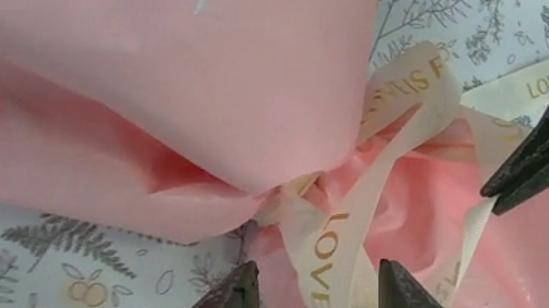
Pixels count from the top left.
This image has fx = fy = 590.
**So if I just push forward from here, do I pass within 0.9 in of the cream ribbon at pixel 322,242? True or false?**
False

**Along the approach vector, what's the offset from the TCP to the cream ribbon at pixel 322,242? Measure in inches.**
1.5 in

